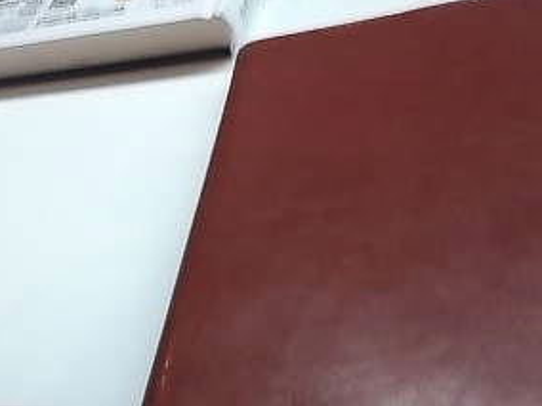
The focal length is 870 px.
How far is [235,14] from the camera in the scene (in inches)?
15.69

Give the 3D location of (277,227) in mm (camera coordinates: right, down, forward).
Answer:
(2, 8, 277)

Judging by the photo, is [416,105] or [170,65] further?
[170,65]

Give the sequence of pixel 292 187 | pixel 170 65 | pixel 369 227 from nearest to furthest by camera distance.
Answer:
1. pixel 369 227
2. pixel 292 187
3. pixel 170 65

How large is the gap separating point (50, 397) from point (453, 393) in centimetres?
12.8

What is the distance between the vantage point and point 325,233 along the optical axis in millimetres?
269

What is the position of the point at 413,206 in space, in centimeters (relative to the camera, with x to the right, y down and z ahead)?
(4.2, 0.1, 26.7)

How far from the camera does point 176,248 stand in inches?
12.30

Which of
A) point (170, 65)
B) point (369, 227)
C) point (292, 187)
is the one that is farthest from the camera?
point (170, 65)

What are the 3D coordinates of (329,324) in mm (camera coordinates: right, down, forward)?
(15, 33, 243)

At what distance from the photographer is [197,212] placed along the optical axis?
29.5cm

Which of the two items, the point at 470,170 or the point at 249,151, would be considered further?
the point at 249,151

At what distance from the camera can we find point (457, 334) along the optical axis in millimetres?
230

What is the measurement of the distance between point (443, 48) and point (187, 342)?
14.8cm

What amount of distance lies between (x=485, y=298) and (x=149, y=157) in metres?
0.167

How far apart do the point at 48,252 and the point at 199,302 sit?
0.094 meters

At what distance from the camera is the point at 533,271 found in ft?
0.783

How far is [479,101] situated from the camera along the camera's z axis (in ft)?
0.971

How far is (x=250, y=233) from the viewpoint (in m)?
0.278

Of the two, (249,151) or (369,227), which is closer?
(369,227)

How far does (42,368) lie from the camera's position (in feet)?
0.938

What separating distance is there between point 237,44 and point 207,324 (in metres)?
0.180

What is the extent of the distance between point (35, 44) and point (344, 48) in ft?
0.539
